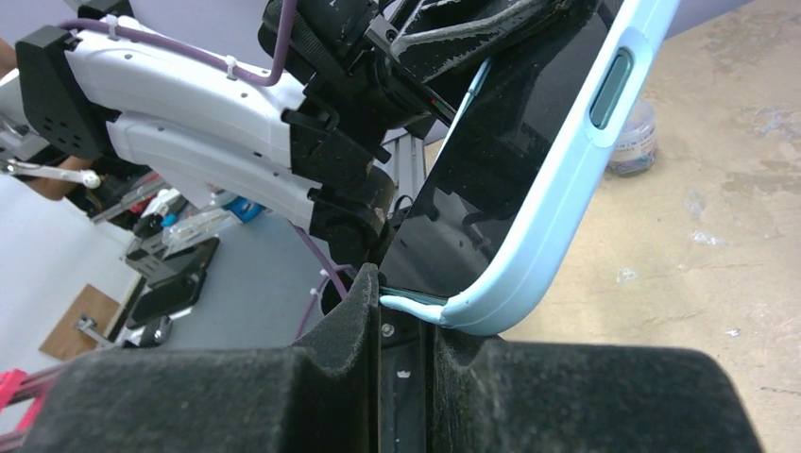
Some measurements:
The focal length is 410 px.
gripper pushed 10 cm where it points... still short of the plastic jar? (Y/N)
Y
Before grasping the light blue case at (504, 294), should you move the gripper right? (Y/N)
Y
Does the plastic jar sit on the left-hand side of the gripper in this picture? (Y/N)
N
